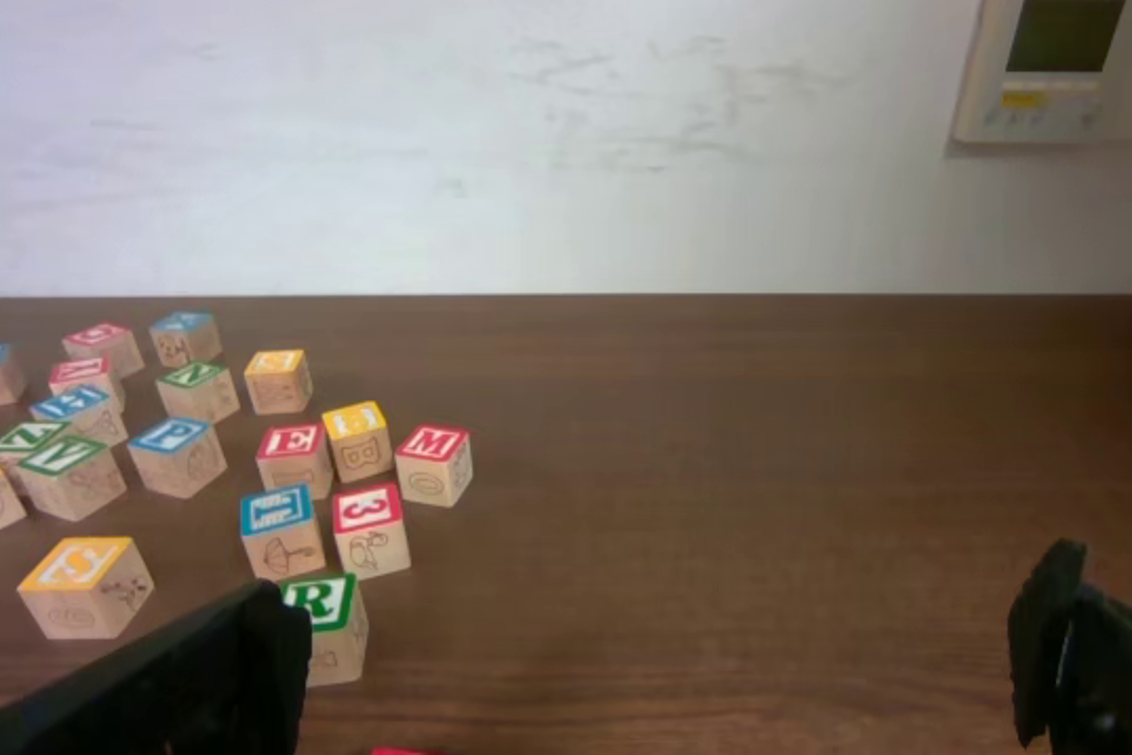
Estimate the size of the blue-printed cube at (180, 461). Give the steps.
Real span ≈ 4.3 cm
Opposite edges: (161, 422), (196, 492)
Apparent span = √((196 − 161)² + (492 − 422)²) = 78 px
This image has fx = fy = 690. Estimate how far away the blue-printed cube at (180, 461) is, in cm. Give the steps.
Depth = focal length × real span ÷ apparent span = 690 × 4.3 ÷ 78 = 38.0 cm
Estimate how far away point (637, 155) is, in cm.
57.7
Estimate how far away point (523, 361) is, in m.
0.52
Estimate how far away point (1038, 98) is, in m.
0.57
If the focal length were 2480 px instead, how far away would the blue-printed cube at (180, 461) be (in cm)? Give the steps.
Depth = focal length × real span ÷ apparent span = 2480 × 4.3 ÷ 78 = 136.7 cm
